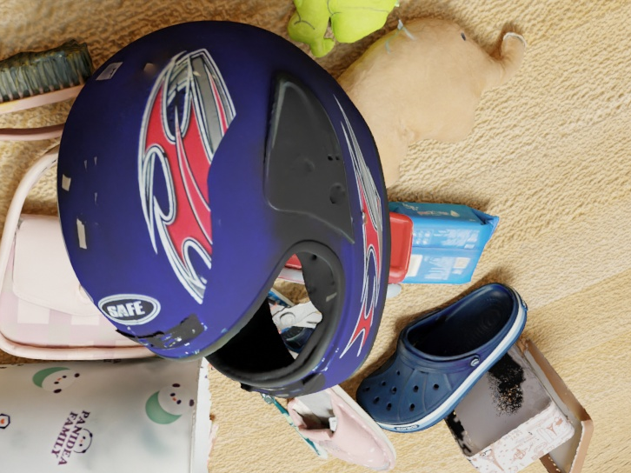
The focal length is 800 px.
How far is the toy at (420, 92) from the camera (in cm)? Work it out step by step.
Endpoints: (372, 134), (524, 37)
True size ~ 17.6 cm
Size in the image = sqrt((524 - 372)**2 + (134 - 37)**2) = 180 px
Depth = focal length * true size / size in the image = 800 * 17.6 / 180 = 78.2 cm
